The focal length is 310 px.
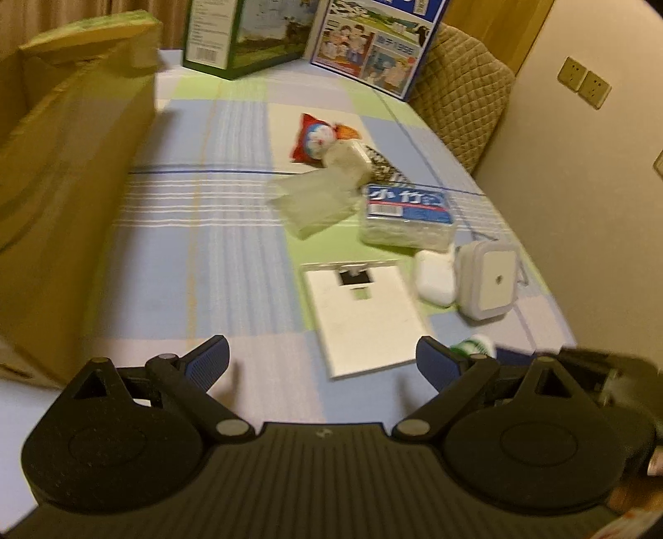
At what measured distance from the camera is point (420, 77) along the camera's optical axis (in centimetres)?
61.9

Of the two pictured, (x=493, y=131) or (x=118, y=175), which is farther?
(x=493, y=131)

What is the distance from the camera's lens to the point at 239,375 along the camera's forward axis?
17.3cm

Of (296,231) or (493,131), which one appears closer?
(296,231)

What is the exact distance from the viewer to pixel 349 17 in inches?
18.59

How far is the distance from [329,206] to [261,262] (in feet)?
0.32

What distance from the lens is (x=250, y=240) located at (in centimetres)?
24.1

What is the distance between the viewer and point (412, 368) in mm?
206

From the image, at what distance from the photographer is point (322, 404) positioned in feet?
0.57

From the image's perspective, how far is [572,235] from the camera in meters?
0.63

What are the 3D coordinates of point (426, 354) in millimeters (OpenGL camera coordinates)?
(45, -40, -128)

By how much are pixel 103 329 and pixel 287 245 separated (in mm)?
155

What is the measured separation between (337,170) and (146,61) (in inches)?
9.24

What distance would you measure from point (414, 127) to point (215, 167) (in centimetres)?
36.4

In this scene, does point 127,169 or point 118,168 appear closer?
point 118,168

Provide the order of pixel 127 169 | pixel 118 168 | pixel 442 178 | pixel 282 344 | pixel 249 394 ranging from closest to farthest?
1. pixel 249 394
2. pixel 282 344
3. pixel 118 168
4. pixel 127 169
5. pixel 442 178

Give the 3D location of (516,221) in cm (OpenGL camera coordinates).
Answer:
(58.9, 13.0, -81.5)

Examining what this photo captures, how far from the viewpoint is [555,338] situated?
26.4cm

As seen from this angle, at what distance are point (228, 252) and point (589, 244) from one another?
83.8cm

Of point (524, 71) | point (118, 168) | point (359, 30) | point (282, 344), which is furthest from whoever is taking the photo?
point (524, 71)

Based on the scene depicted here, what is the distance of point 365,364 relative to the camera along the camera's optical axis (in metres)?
0.20

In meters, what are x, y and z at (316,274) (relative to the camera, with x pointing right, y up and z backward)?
(-0.006, -0.008, -0.237)

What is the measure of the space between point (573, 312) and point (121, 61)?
99.5 centimetres
